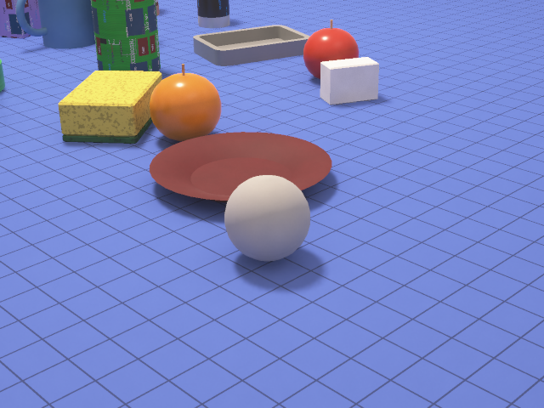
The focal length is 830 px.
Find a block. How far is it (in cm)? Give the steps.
Location: (349, 81)
Edge pixels: (321, 84), (378, 77)
Size in pixels = √((378 - 321)² + (84 - 77)²) = 57 px
True size ≈ 5.9 cm
Distance = focal length × true size / size in pixels = 830 × 5.9 / 57 = 85.9 cm
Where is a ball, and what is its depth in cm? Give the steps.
Location: (267, 218)
Edge pixels: (224, 218), (309, 218)
Size in pixels = 309 - 224 = 85 px
True size ≈ 5.5 cm
Distance = focal length × true size / size in pixels = 830 × 5.5 / 85 = 53.7 cm
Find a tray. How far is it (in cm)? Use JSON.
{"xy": [248, 39], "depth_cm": 108.5}
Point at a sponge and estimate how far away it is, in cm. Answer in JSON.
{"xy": [109, 107], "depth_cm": 74.3}
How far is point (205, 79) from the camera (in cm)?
74.5
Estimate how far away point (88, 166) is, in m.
0.708
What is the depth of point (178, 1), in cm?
135.8
